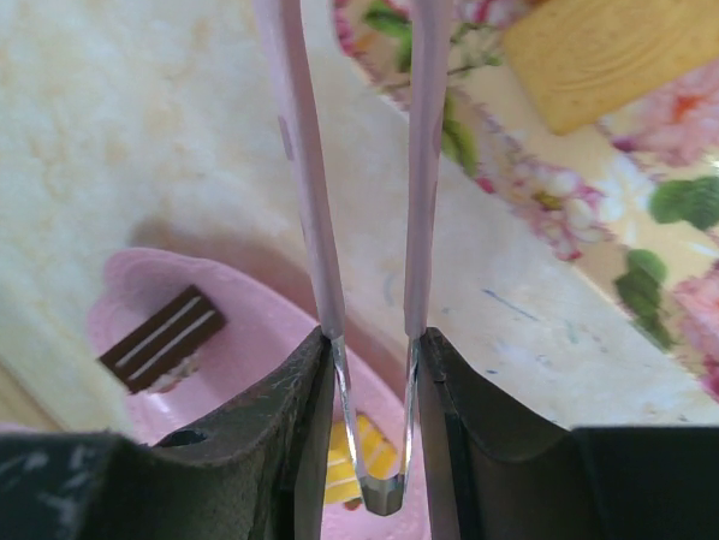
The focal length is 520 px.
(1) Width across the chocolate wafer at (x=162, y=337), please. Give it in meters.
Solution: About 0.038 meters, judging by the image.
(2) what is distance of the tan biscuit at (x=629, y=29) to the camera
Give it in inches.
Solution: I'd say 5.4 inches.
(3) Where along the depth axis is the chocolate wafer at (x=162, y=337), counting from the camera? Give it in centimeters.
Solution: Maybe 29.4 centimeters.
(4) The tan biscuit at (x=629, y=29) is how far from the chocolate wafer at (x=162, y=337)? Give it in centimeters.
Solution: Close to 27.1 centimeters.
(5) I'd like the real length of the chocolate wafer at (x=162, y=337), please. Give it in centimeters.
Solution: I make the chocolate wafer at (x=162, y=337) about 7.0 centimeters.
